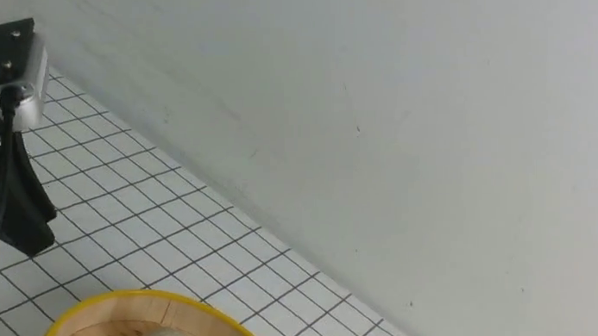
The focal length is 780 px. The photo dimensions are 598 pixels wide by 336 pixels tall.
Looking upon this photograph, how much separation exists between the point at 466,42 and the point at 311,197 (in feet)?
0.864

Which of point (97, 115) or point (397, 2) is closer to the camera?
point (397, 2)

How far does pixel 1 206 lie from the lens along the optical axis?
0.456m

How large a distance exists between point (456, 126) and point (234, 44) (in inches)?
11.38

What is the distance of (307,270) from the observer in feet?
3.097

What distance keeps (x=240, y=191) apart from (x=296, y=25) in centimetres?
23.2

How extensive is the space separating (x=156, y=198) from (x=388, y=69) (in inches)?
12.98

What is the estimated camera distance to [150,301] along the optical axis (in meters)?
0.703

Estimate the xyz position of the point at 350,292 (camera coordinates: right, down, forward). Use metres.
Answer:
(0.061, 0.148, 0.932)

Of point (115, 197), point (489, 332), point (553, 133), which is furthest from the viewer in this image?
point (115, 197)

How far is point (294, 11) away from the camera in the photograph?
86.8 cm

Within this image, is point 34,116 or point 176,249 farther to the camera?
point 176,249

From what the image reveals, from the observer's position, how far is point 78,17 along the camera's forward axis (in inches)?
42.43

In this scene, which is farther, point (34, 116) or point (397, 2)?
point (397, 2)

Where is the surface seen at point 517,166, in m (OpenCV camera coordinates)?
(0.204, 0.000, 0.767)

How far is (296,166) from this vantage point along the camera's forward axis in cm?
92.7

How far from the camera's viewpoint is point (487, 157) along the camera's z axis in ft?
2.564

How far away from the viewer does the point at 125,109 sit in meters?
1.083

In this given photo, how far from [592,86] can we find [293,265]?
15.43 inches

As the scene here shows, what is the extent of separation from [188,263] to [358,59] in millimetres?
290

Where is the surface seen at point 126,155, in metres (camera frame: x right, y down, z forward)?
(-0.227, -0.017, 1.016)

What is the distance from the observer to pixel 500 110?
0.761 metres

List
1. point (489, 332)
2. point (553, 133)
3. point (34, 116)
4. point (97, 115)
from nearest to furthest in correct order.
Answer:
1. point (34, 116)
2. point (553, 133)
3. point (489, 332)
4. point (97, 115)
